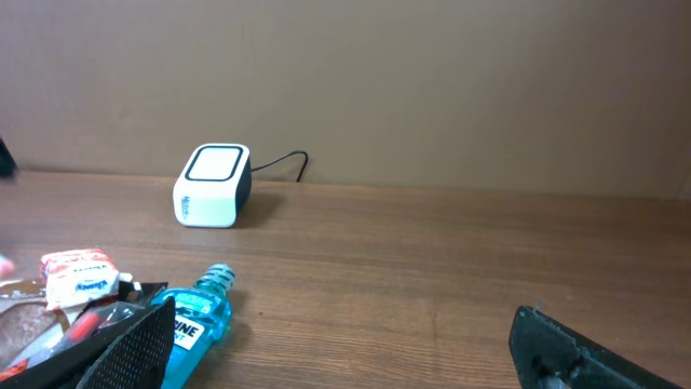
Prompt: Does forward motion of 40 centimeters put the gripper's fingertips on the far side of the point level with the blue mouthwash bottle?
a: No
b: Yes
Response: b

Prompt: To get to the blue mouthwash bottle, must the packet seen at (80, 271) move right or left in the picture?
a: left
b: right
Response: b

